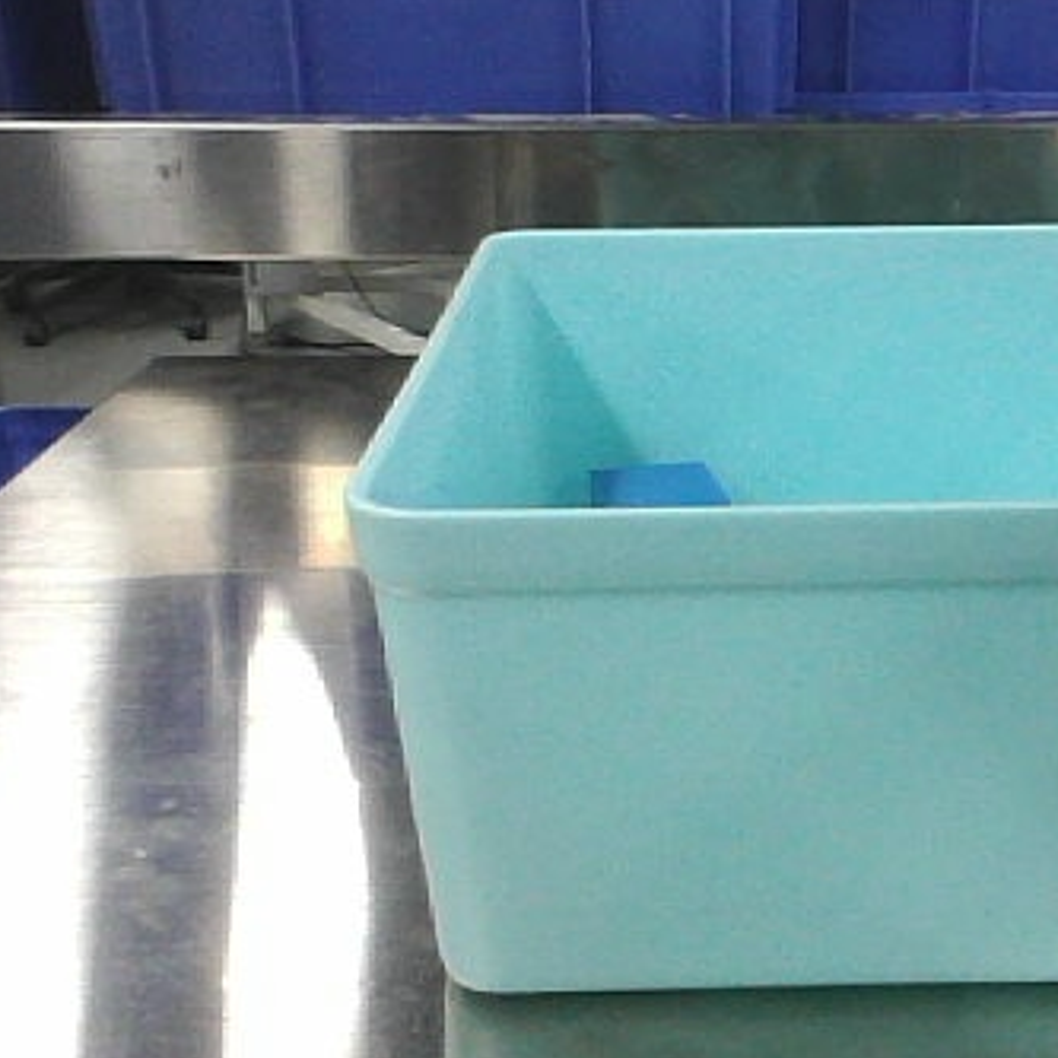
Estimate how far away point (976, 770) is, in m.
0.274
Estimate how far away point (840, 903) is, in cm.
28.5
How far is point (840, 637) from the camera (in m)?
0.261
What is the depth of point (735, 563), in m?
0.253
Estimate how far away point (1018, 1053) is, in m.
0.300
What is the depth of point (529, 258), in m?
0.466
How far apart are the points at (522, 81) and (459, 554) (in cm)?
56.5
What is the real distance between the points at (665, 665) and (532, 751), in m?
0.028
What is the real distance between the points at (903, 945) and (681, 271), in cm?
24.9
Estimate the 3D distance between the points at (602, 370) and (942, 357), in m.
0.104
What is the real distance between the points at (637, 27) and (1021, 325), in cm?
35.6
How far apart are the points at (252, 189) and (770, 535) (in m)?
0.515
